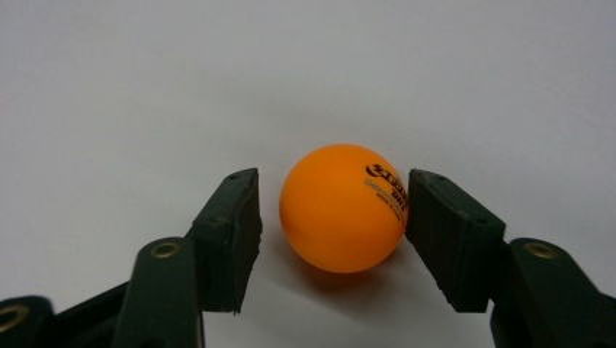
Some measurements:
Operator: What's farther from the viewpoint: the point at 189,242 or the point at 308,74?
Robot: the point at 308,74
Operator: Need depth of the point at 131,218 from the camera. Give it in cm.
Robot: 11.7 cm
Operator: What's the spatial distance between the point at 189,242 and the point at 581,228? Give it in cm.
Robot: 13.9 cm
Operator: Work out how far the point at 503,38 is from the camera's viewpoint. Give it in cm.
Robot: 15.8 cm
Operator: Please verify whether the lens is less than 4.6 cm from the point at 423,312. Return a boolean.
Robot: false
